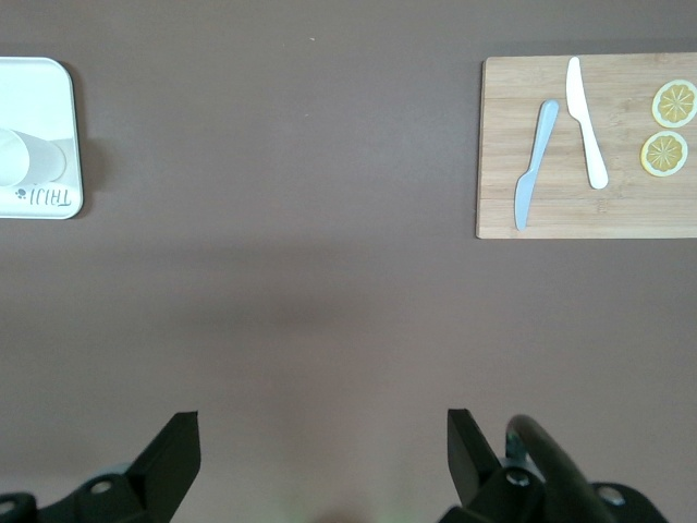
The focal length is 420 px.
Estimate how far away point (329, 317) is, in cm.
63.1
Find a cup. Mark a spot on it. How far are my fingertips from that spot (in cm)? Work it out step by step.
Where the fingertips would meet: pixel (323, 416), depth ≈ 16.4 cm
Cup: pixel (27, 158), depth ≈ 54.7 cm
Forward = object depth − fingertip depth = 54.7 − 16.4 = 38.3 cm
Right of the fingertips ≈ -41.3 cm
Down from the fingertips ≈ -19.7 cm
Distance = √(forward² + right² + down²) = √(38.3² + (-41.3)² + (-19.7)²) = 59.7 cm
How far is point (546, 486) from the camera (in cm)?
9.7
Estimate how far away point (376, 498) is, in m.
0.682
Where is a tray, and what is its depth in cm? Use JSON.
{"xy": [44, 88], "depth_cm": 58.3}
